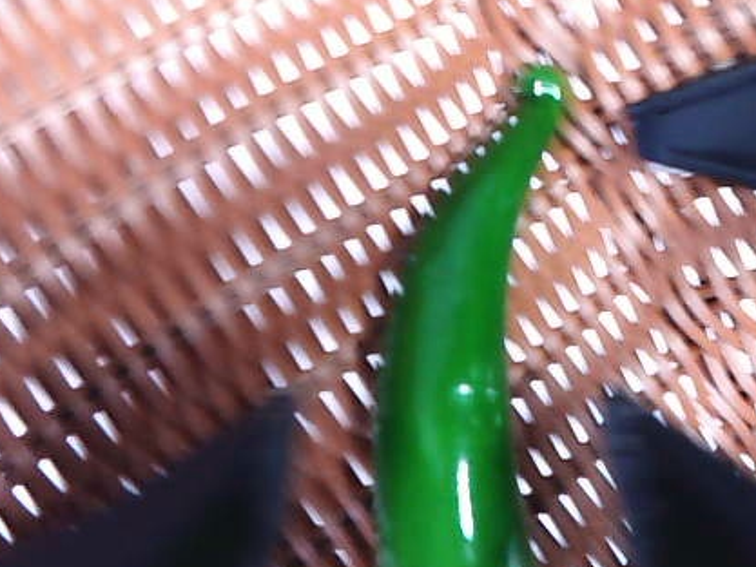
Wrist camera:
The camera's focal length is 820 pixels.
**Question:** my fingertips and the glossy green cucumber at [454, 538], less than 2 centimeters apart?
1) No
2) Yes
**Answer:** 1

